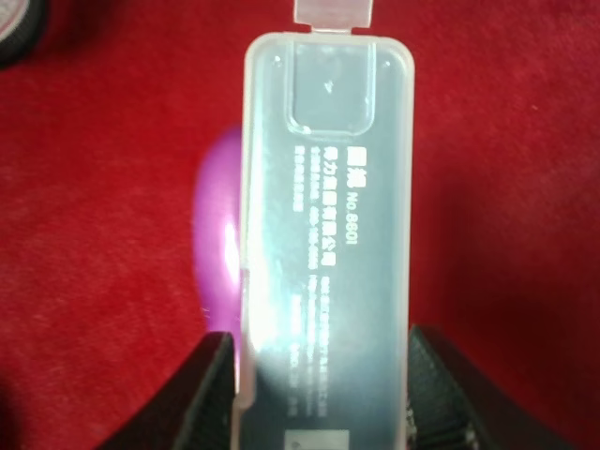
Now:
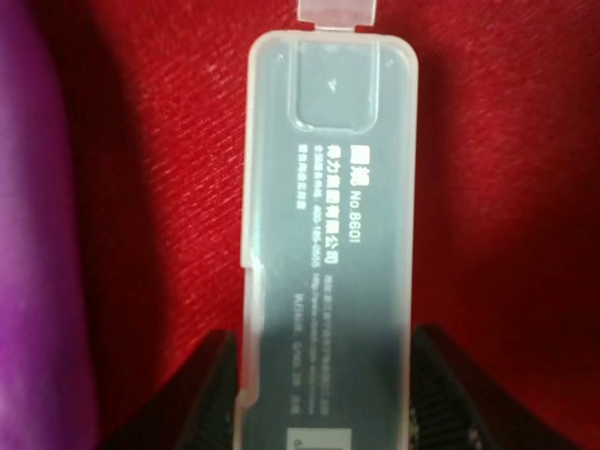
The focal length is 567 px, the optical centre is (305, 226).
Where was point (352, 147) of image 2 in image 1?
moved
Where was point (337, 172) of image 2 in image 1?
moved
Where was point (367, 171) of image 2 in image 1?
moved
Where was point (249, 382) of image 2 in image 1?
moved
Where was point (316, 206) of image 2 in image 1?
moved
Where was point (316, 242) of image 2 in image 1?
moved
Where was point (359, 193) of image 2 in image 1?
moved
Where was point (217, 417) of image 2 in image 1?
on the gripper
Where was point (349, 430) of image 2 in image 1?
moved
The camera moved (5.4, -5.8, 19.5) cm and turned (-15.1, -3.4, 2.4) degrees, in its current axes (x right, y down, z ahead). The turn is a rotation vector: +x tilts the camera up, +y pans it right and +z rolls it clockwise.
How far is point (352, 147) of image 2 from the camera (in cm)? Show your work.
Same point in image 1: it moved, so can't triangulate
Depth by eye ≈ 11.0 cm
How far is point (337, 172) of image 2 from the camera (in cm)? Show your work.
Same point in image 1: it moved, so can't triangulate
Depth by eye ≈ 11.0 cm
